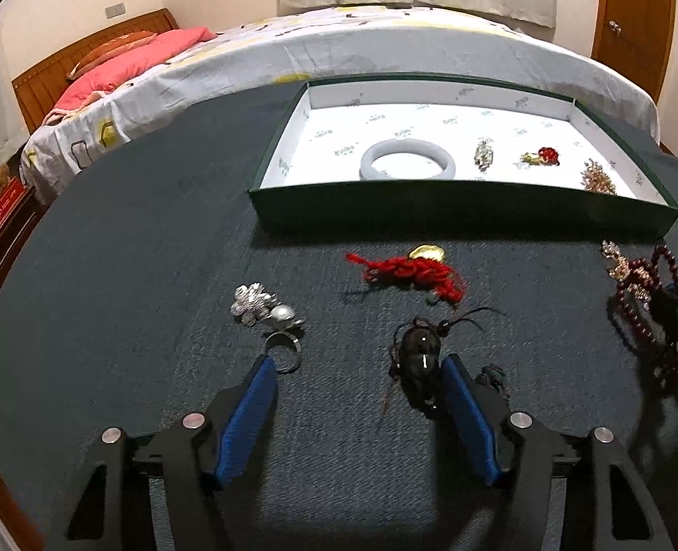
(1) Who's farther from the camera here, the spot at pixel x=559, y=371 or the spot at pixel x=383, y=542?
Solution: The spot at pixel x=559, y=371, I'd say.
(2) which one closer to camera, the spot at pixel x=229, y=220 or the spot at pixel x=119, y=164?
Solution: The nearer one is the spot at pixel x=229, y=220.
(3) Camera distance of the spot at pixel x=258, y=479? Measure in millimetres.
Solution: Roughly 103 millimetres.
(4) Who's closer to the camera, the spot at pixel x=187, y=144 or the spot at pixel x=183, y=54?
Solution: It's the spot at pixel x=187, y=144.
